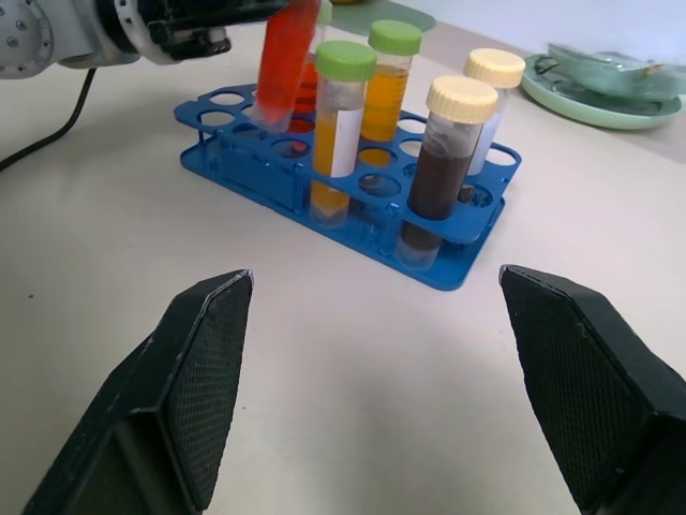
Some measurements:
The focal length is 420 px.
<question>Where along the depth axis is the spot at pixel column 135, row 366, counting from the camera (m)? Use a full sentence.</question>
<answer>From where the picture was taken, the spot at pixel column 135, row 366 is about 0.062 metres away.</answer>
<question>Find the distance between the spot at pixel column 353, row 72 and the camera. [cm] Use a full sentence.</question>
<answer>The distance between the lens and the spot at pixel column 353, row 72 is 23.0 centimetres.</answer>
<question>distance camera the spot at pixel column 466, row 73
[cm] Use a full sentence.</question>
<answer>The spot at pixel column 466, row 73 has a depth from the camera of 26.4 centimetres.</answer>
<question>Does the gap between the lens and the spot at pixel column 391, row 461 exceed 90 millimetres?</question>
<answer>yes</answer>
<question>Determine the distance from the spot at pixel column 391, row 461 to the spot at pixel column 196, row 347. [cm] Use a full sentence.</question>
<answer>The distance of the spot at pixel column 391, row 461 from the spot at pixel column 196, row 347 is about 14.9 centimetres.</answer>
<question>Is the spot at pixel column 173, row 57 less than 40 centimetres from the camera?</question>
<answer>yes</answer>
